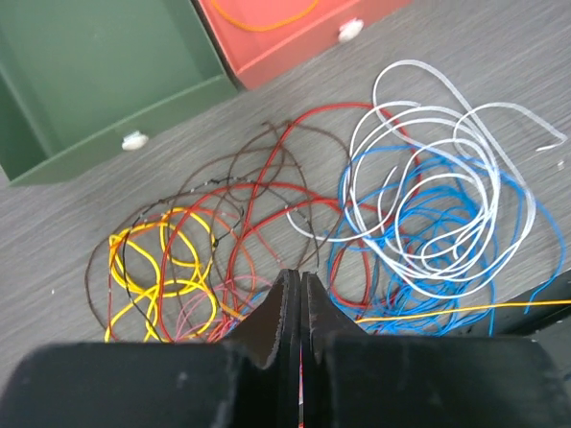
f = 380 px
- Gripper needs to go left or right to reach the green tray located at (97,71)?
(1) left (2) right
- 1
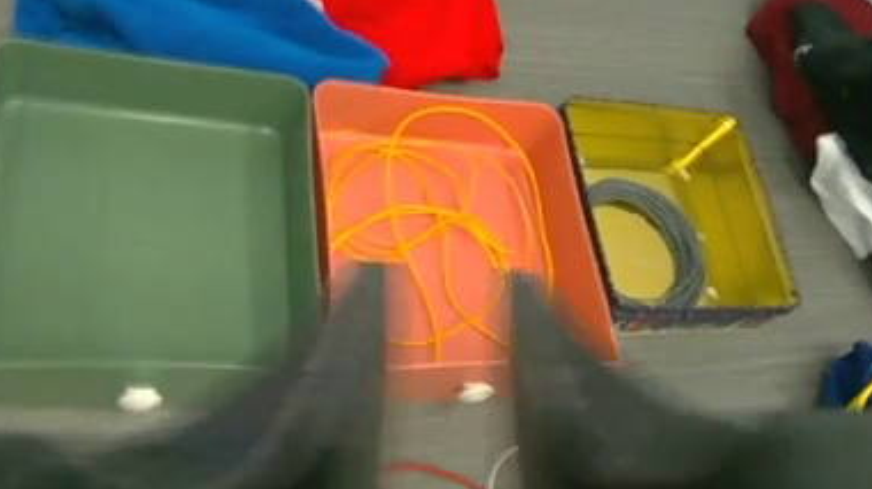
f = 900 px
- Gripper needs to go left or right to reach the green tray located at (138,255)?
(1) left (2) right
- 1
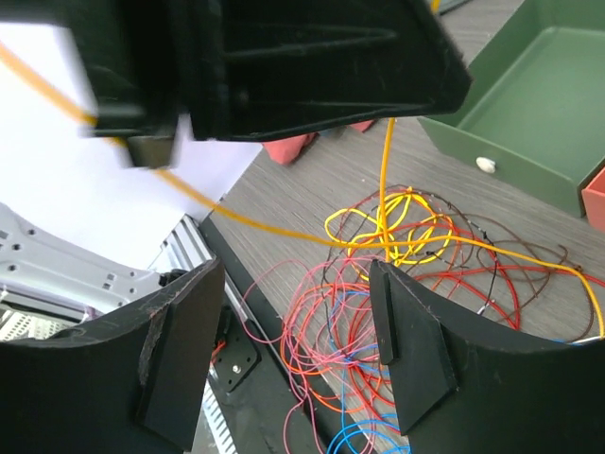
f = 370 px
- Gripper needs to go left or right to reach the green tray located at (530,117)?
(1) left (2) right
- 2
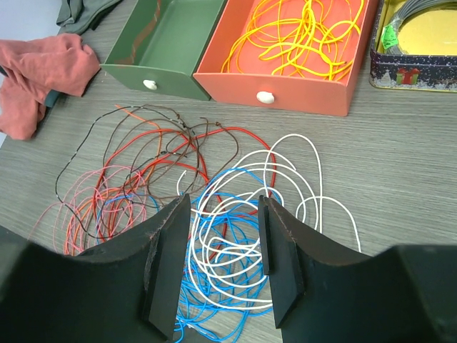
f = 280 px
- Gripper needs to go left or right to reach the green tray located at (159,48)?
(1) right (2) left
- 2
